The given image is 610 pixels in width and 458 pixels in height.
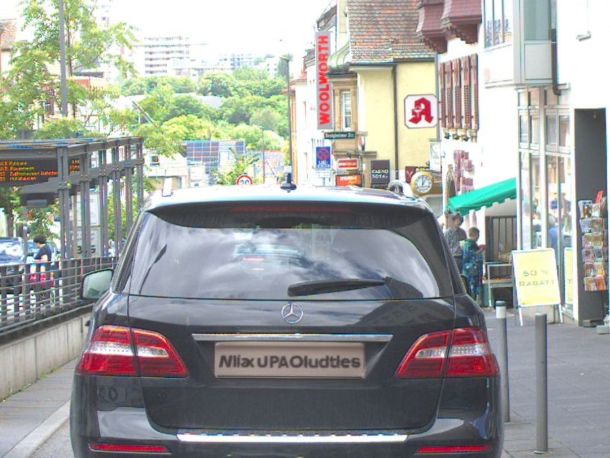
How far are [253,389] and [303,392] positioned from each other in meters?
0.21

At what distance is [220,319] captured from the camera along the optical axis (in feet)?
30.5

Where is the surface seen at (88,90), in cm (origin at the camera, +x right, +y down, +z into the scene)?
(-449, -285, 4669)

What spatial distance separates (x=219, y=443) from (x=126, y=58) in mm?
39005

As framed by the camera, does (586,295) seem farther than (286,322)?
Yes

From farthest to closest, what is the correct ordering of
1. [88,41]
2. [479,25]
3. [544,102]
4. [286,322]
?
[88,41]
[479,25]
[544,102]
[286,322]

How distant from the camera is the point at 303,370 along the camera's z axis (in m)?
9.33

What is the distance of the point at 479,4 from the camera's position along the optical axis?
44.8 metres

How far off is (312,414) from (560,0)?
26.5 m

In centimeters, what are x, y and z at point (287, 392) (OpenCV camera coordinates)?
(-7, 68, 934)

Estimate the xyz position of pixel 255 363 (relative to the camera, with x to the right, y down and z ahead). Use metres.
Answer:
(-0.20, 0.55, 9.31)

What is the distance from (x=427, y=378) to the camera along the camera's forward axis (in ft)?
30.7

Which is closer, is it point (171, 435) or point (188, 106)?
point (171, 435)

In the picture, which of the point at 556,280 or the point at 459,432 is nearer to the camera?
the point at 459,432

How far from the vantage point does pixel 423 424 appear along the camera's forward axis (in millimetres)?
9292

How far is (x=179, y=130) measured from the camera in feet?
151

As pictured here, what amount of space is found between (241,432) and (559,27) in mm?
24958

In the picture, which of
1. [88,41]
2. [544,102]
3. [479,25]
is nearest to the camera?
[544,102]

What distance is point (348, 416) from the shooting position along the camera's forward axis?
9.27 meters

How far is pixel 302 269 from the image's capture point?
30.6ft

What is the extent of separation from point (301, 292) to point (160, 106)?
1553 inches

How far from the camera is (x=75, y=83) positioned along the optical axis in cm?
4647

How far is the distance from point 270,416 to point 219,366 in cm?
30
